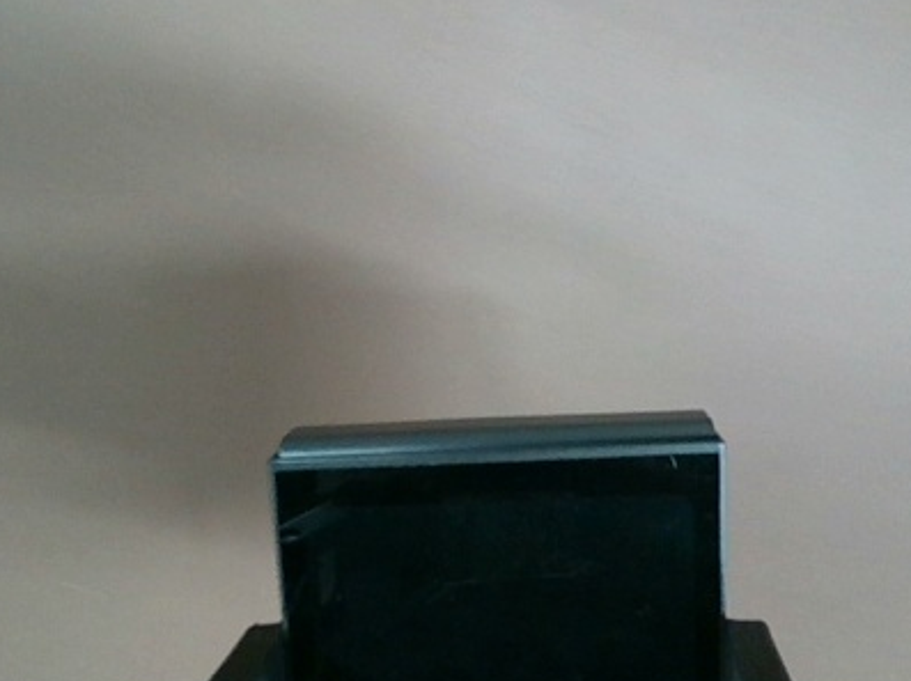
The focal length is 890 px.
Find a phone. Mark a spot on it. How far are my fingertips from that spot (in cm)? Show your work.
Where the fingertips would meet: at (511, 653), depth ≈ 16.4 cm
Phone: at (501, 583), depth ≈ 14.4 cm
Forward = object depth - fingertip depth = 14.4 - 16.4 = -2.0 cm
Right of the fingertips ≈ 0.0 cm
Down from the fingertips ≈ -1.9 cm
Total distance = √(forward² + right² + down²) = √((-2.0)² + 0.0² + (-1.9)²) = 2.8 cm
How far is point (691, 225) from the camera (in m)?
0.299
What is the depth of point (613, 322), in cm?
30.2
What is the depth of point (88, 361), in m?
0.270
